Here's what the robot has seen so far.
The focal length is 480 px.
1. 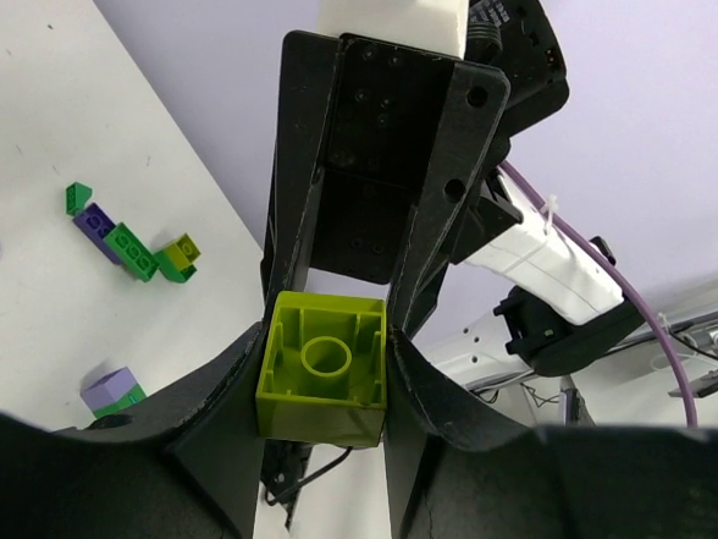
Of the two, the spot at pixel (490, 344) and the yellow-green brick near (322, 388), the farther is the spot at pixel (490, 344).
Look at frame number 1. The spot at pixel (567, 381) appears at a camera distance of 79.4 centimeters.
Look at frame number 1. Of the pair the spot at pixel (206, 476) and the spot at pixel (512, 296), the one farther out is the spot at pixel (512, 296).
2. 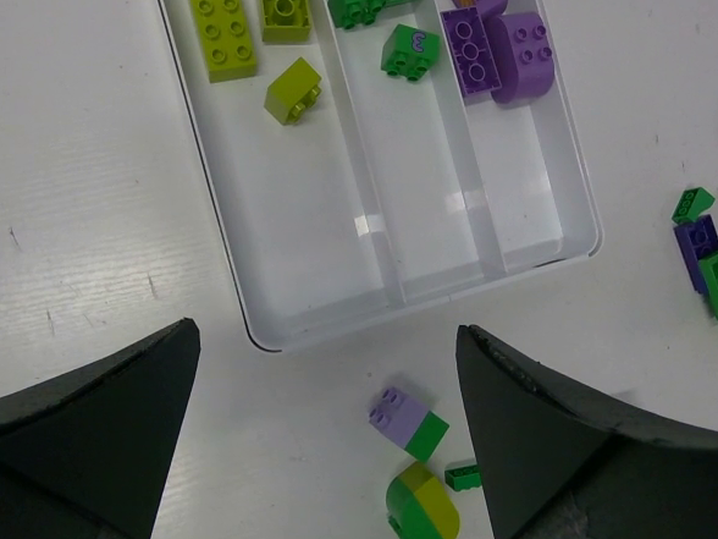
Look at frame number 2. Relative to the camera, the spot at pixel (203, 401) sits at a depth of 31.4 centimeters.
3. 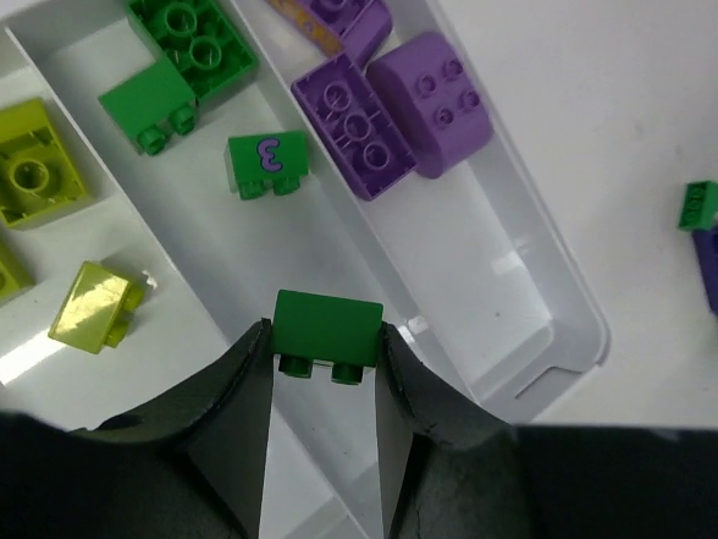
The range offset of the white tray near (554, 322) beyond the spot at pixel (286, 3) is 6.7 centimeters.
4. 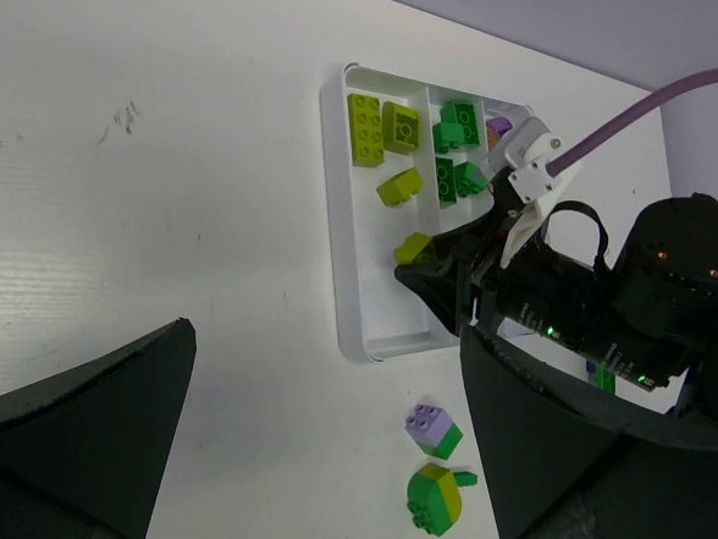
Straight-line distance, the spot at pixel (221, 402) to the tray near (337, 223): 18.2 centimeters.
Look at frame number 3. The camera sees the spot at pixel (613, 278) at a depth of 30.6 centimeters.
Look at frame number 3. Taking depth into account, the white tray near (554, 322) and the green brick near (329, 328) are 19.1 centimeters apart.
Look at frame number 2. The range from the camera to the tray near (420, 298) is 34.4 centimeters.
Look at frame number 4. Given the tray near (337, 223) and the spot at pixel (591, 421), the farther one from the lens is the tray near (337, 223).
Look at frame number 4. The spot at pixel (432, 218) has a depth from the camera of 48.2 centimeters.
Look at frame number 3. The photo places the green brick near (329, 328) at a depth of 13.9 centimeters.
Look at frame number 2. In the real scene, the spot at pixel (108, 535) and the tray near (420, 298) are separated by 27.0 centimeters, point to point.
